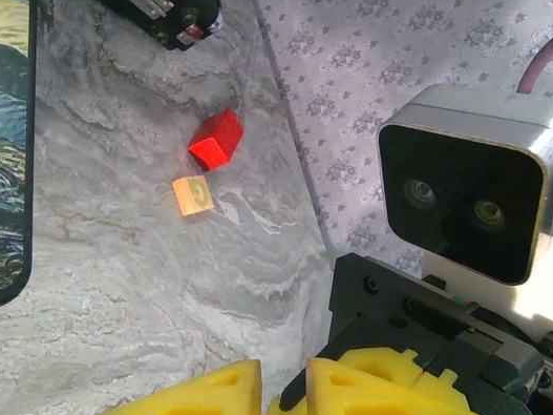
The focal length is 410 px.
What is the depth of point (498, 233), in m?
0.105
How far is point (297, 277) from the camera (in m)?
0.501
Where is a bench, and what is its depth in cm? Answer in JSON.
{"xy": [145, 289], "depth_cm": 28.6}
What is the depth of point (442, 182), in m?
0.108
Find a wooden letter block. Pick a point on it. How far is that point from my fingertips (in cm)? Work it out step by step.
Where the fingertips would meet: pixel (281, 381), depth ~ 9.3 cm
Wooden letter block: pixel (190, 196), depth ~ 34.0 cm
Forward = object depth - fingertip depth = 34.0 - 9.3 = 24.7 cm
Right of the fingertips ~ -7.2 cm
Down from the fingertips ~ -5.9 cm
Distance = sqrt(forward**2 + right**2 + down**2) = sqrt(24.7**2 + (-7.2)**2 + (-5.9)**2) = 26.4 cm
